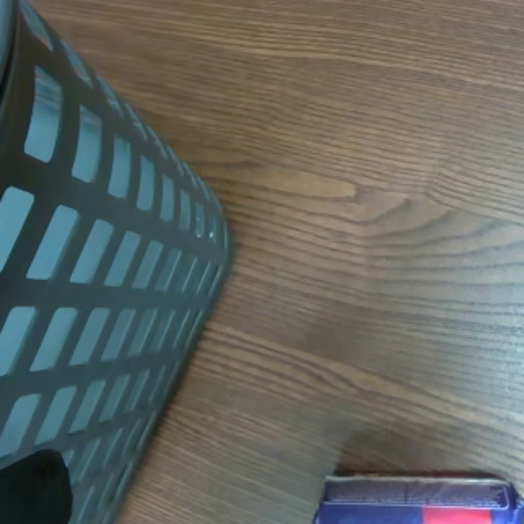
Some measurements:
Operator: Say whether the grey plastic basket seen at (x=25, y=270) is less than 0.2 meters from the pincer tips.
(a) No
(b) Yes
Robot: (b)
